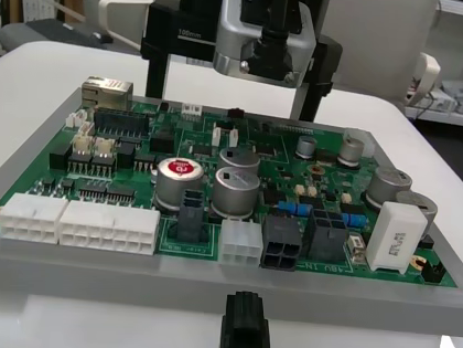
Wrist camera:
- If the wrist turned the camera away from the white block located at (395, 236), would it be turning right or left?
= left
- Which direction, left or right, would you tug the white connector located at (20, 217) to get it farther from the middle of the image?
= left
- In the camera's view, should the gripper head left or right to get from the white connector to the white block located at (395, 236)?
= right
